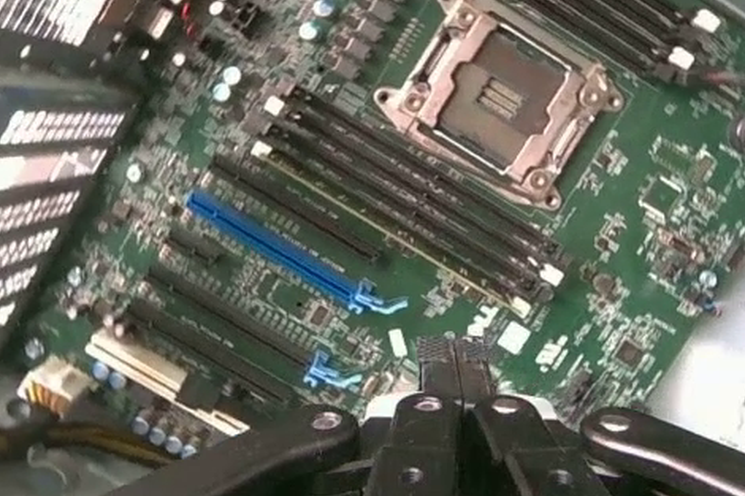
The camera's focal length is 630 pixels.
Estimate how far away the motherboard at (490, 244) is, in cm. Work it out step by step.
True size ≈ 29.4 cm
Opposite edges: (155, 50), (677, 353)
Apparent size = √((677 - 155)² + (353 - 50)²) = 604 px
Distance from the camera = focal length · true size / apparent size = 630 · 29.4 / 604 = 30.7 cm
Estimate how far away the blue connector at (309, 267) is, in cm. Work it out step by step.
True size ≈ 10.8 cm
Opposite edges: (187, 203), (393, 312)
Apparent size = √((393 - 187)² + (312 - 203)²) = 233 px
Distance from the camera = focal length · true size / apparent size = 630 · 10.8 / 233 = 29.2 cm
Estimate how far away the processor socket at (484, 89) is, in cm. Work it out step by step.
True size ≈ 8.4 cm
Opposite edges: (424, 52), (576, 146)
Apparent size = √((576 - 424)² + (146 - 52)²) = 179 px
Distance from the camera = focal length · true size / apparent size = 630 · 8.4 / 179 = 29.6 cm
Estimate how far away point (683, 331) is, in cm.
30.9
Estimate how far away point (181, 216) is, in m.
0.300
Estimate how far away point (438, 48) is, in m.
0.293
